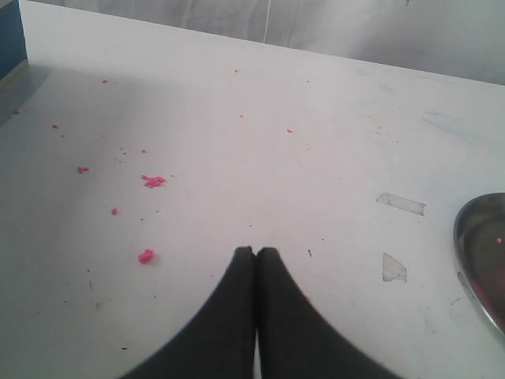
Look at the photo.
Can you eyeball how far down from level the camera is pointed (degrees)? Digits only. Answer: 40
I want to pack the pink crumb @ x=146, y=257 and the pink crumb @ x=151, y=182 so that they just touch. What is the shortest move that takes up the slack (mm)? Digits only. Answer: 73
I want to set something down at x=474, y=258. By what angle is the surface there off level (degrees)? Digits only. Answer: 7
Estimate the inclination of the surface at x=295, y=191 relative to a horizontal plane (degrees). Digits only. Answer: 0
